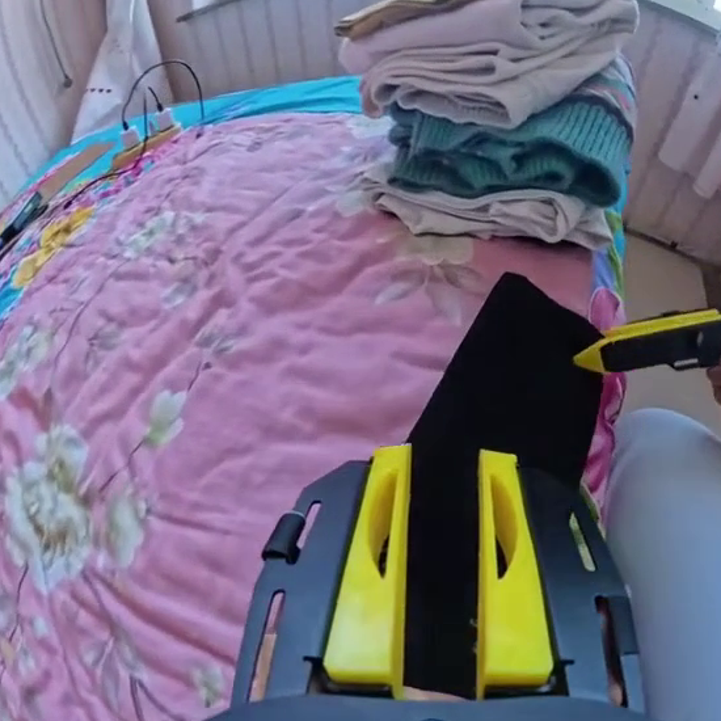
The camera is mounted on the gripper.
Of point (171, 310) and point (192, 692), the more distant from the viewpoint is point (171, 310).
From the lens, point (540, 126) is about 30.1 centimeters away.
From the viewpoint of this photo, point (618, 160) is 28.0 centimeters away.
From the lens, point (369, 645) is about 5.5 centimeters away.
